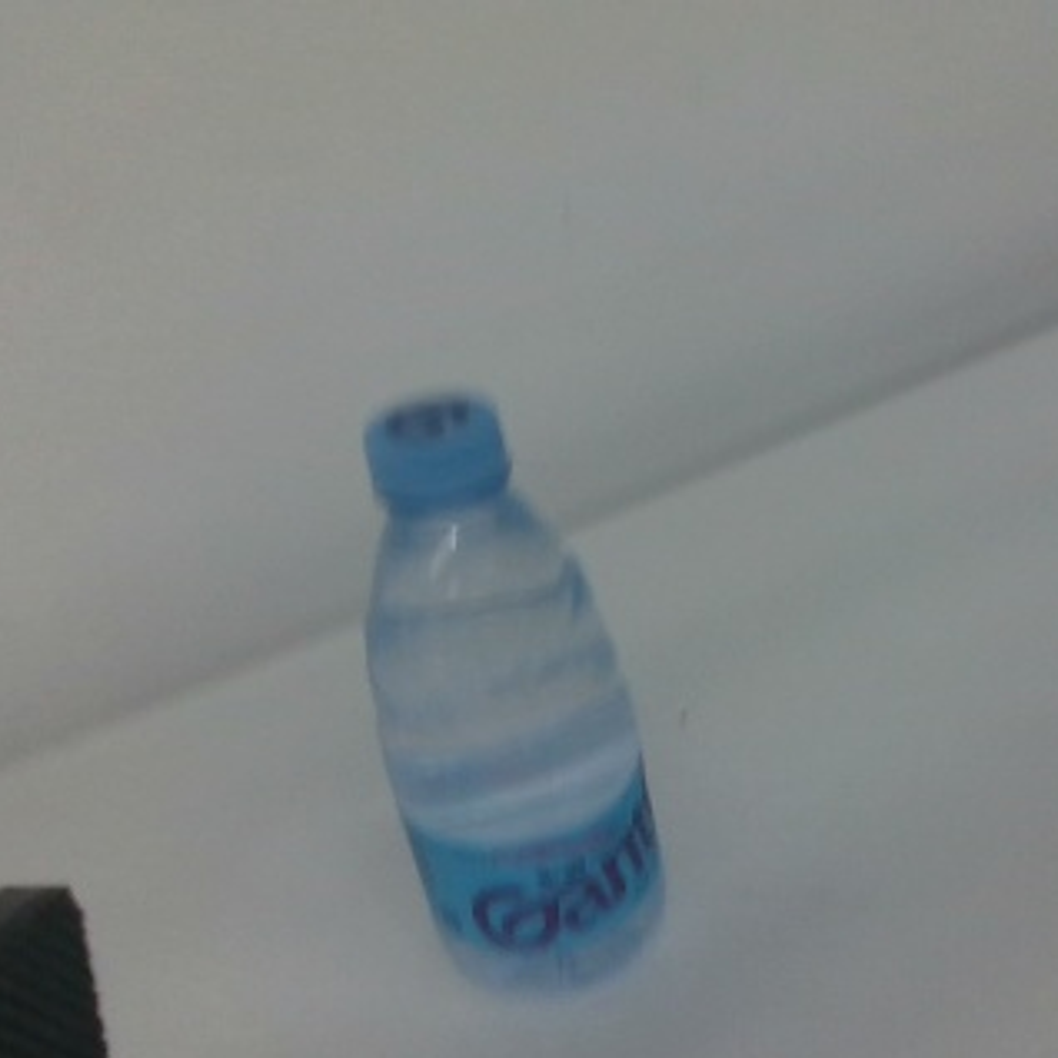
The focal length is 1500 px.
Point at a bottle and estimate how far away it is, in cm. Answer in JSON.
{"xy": [504, 703], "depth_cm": 34.8}
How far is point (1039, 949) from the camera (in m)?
0.390
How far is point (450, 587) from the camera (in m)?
0.338
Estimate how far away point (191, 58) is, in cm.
50.1
